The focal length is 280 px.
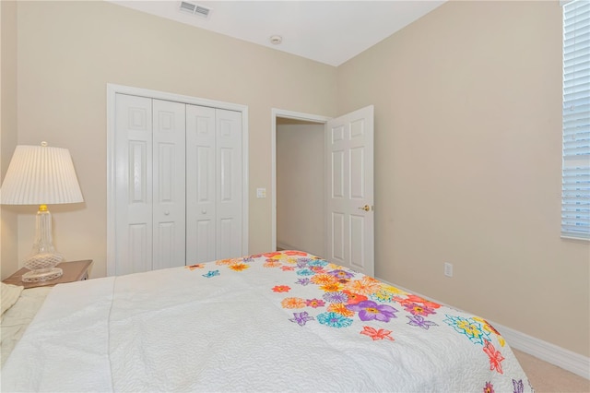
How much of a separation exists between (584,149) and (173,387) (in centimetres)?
240

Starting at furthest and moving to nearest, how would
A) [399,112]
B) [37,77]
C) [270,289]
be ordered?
[399,112], [37,77], [270,289]

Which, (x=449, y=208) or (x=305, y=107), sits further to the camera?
(x=305, y=107)

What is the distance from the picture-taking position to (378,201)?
3.16 metres

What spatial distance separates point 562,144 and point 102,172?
3.41m

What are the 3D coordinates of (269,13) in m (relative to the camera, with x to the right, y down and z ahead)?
(-0.24, -1.70, 2.60)

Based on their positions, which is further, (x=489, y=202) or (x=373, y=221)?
(x=373, y=221)

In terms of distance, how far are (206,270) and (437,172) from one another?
214 centimetres

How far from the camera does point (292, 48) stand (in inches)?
128

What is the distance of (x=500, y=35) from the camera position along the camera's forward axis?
2.10 meters

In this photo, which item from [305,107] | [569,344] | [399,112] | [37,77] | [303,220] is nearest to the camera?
[569,344]

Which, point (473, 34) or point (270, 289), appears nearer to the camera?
point (270, 289)

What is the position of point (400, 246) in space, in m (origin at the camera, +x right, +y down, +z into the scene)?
(1.10, 0.52, 2.91)

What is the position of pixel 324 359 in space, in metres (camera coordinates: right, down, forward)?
(0.08, 0.44, 0.76)

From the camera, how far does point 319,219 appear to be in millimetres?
4043

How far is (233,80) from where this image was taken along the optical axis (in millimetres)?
3012

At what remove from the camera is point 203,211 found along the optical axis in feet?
9.43

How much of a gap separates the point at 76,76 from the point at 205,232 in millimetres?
1723

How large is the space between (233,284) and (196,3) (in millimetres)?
2458

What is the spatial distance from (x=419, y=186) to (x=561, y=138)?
3.54 ft

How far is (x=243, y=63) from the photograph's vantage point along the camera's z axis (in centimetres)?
307

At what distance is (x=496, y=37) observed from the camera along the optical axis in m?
2.12

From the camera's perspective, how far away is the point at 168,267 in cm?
271
